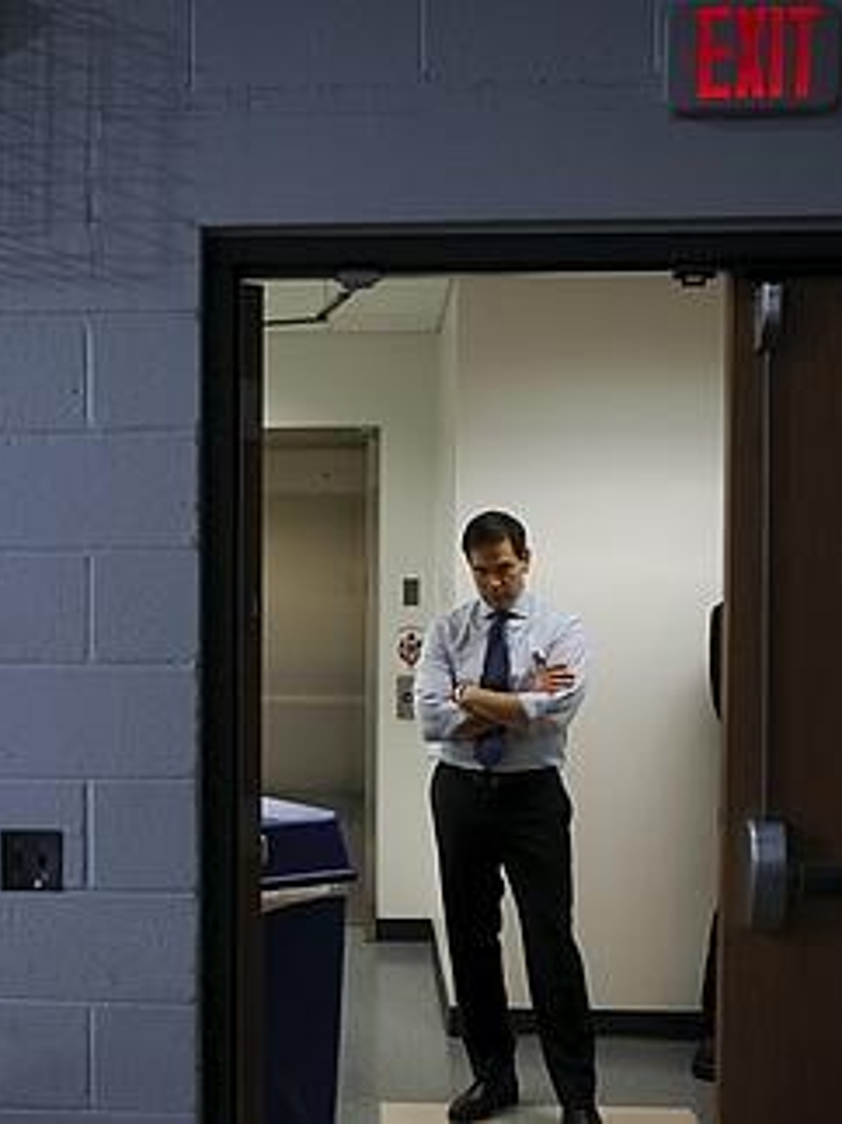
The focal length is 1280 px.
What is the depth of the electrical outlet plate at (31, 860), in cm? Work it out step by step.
Opposite edges: (0, 860), (64, 860)
Real span ≈ 9.8 cm
Span in the image = 64 - 0 = 64 px
Distance from the camera = focal length * real span / span in the image = 1280 * 9.8 / 64 = 196.0 cm
